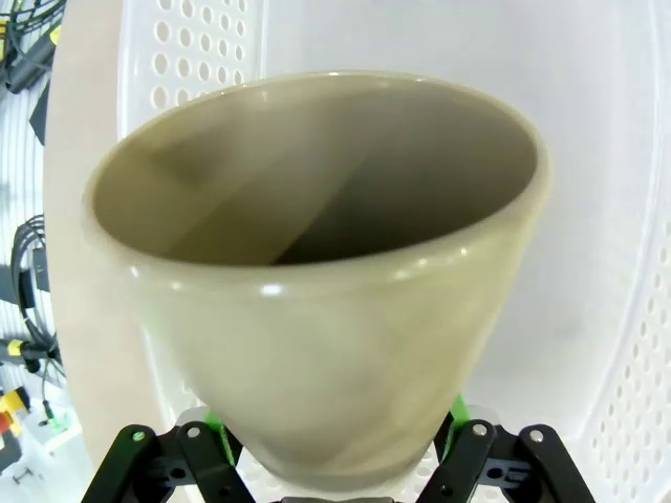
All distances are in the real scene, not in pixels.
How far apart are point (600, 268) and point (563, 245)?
24mm

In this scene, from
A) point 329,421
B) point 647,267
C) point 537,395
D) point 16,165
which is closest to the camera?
point 329,421

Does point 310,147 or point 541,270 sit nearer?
point 310,147

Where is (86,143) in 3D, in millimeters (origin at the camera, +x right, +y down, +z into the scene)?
(-166, -80, 205)

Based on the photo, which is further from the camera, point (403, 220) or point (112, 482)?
point (403, 220)

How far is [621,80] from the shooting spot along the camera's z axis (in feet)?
0.424

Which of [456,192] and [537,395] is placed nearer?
[456,192]

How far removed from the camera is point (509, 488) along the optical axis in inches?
3.41

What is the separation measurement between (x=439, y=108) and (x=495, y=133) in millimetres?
15

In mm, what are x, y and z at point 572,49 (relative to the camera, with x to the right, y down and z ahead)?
(110, -100, 133)

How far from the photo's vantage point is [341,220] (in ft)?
0.371

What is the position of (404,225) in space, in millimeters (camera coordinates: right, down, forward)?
(19, -11, 107)

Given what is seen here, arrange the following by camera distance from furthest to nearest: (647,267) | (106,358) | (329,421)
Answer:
1. (106,358)
2. (647,267)
3. (329,421)

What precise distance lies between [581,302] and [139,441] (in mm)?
187

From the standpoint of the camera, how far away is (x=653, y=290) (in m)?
0.144

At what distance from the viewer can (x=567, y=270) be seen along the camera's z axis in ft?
0.510

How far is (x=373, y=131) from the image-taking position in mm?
93

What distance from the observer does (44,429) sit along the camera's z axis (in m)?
0.443

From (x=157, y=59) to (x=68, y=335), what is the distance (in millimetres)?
245

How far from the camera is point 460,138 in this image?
0.083m

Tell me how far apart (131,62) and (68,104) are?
17.3 cm

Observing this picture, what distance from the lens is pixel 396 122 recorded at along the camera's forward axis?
90 millimetres

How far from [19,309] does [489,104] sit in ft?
2.245
